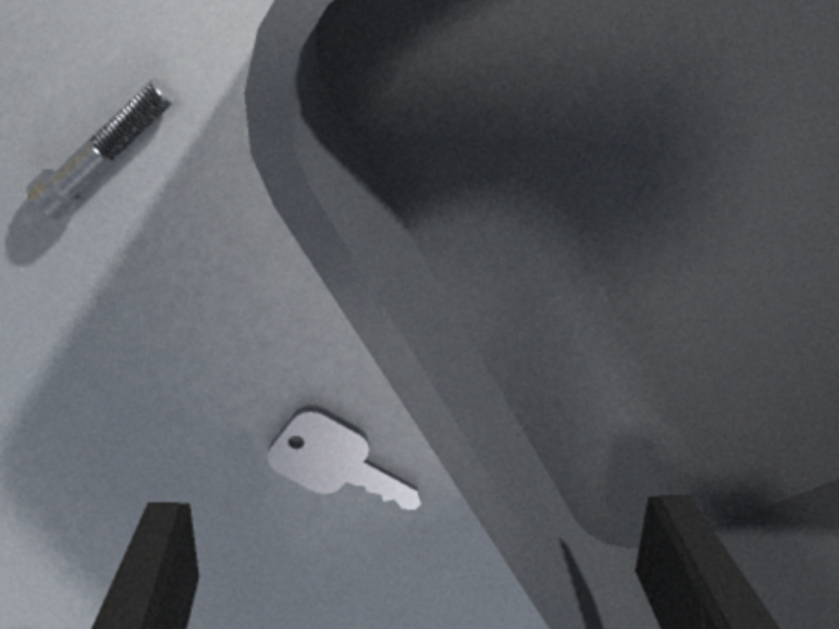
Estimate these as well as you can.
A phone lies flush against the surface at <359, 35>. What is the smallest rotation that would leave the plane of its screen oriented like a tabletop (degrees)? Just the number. 0
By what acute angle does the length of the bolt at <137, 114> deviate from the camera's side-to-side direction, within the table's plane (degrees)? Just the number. 38
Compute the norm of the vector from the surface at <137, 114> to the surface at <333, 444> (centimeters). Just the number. 8.7
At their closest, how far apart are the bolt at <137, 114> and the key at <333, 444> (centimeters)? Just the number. 6.7
